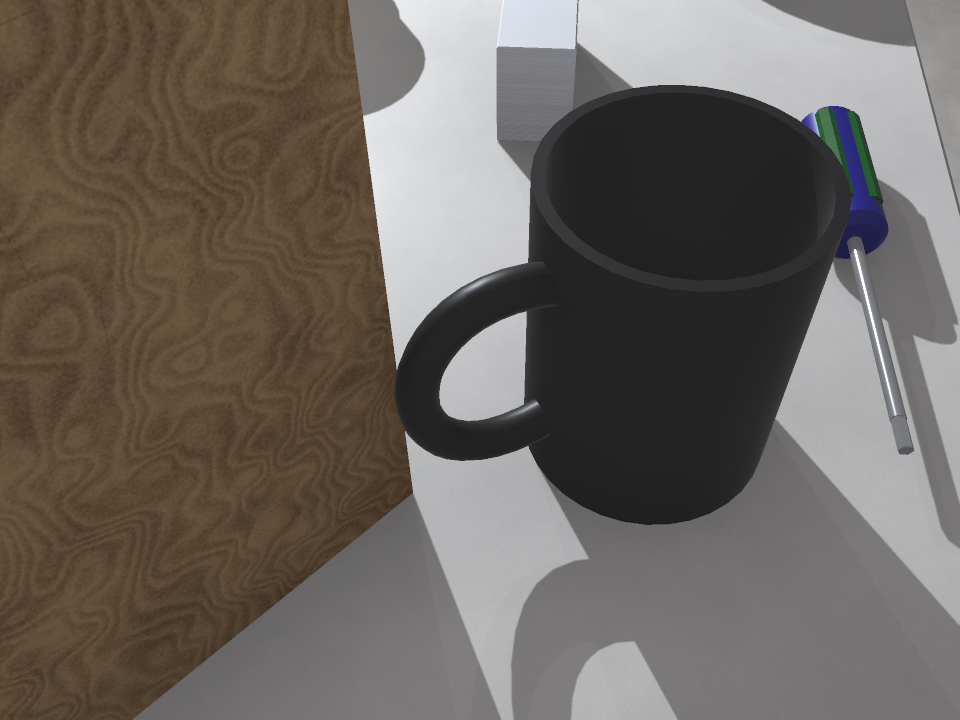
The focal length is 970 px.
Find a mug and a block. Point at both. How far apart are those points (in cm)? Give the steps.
Mug: at (631, 343), depth: about 19.8 cm
Block: at (535, 66), depth: about 32.5 cm
Offset in the image plane: about 9.6 cm
Depth offset = 32.5 - 19.8 = 12.7 cm
Straight-line distance = sqrt(offset in the image plane^2 + depth offset^2) = sqrt(9.6^2 + 12.7^2) = 15.9 cm
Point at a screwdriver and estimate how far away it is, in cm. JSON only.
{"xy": [864, 242], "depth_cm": 29.8}
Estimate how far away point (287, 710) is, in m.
0.220
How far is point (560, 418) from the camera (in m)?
0.234
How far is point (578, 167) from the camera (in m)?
0.229
